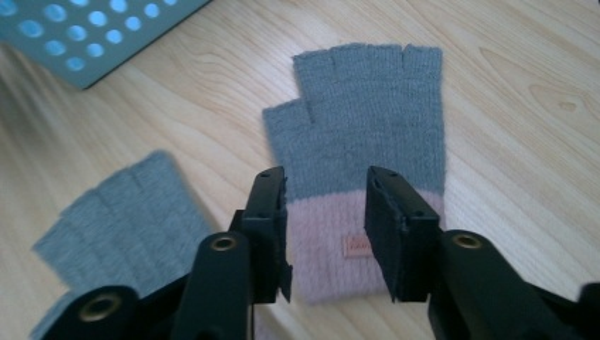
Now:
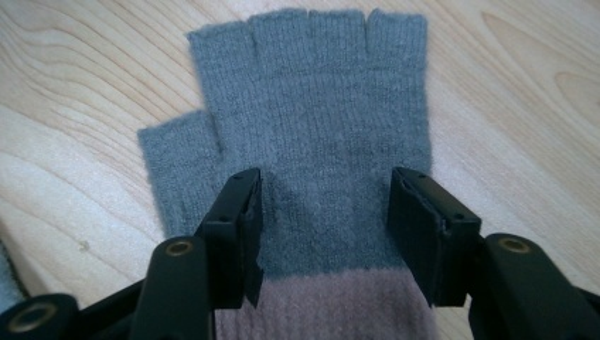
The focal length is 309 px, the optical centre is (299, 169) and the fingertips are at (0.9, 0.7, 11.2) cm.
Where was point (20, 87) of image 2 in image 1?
[189, 85]
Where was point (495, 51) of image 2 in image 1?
[489, 71]
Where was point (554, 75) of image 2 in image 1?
[528, 86]
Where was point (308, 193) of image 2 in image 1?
[367, 144]
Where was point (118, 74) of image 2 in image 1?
[247, 79]
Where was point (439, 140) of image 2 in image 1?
[449, 123]
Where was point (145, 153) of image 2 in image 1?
[266, 122]
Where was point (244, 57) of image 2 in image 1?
[327, 70]
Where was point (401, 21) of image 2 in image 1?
[425, 51]
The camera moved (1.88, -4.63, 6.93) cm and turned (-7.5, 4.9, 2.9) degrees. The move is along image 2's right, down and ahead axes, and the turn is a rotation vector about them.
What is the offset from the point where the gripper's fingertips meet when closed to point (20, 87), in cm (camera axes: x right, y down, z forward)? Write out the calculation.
In image 1: (189, 85)
Lens distortion: small
Without the rotation = (189, 85) rotated by (7.5, -4.9, -2.9) degrees = (147, 43)
Parallax in x = 147 - 20 = 127 px
Pixels from centre = 147 - 299 = -152 px
Depth = (focal length · move right - pixels from centre · move ahead) / parallax = (309 · 1.88 - (-152) · 6.93) / 127 = (580.92 - (-1053.36)) / 127 = 1634.28 / 127 = 12.9 cm
Right of the camera ≈ -11.8 cm
Down from the camera ≈ -3.5 cm
Offset = (right, down, depth) - fingertips = (-11.8, -3.5, 12.9) - (0.9, 0.7, 11.2) = (-12.7, -4.2, 1.7) cm
Would closing now pinch that exact spot? no
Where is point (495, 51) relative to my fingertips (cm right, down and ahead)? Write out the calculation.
In image 1: (489, 71)
Lens distortion: small
Without the rotation = (489, 71) rotated by (7.5, -4.9, -2.9) degrees = (457, 21)
Parallax in x = 457 - 495 = -38 px
Pixels from centre = 457 - 299 = 158 px
Depth = (focal length · move right - pixels from centre · move ahead) / parallax = (309 · 1.88 - 158 · 6.93) / (-38) = (580.92 - 1094.94) / (-38) = -514.02 / (-38) = 13.5 cm
Right of the camera = (x - centre x) · depth / focal length = (495 - 299) · 13.5 / 309 = 8.6 cm
Down from the camera = (y - centre y) · depth / focal length = (51 - 169) · 13.5 / 309 = -5.2 cm
Offset = (right, down, depth) - fingertips = (8.6, -5.2, 13.5) - (0.9, 0.7, 11.2) = (7.7, -5.9, 2.3) cm
Would closing now pinch that exact spot? no
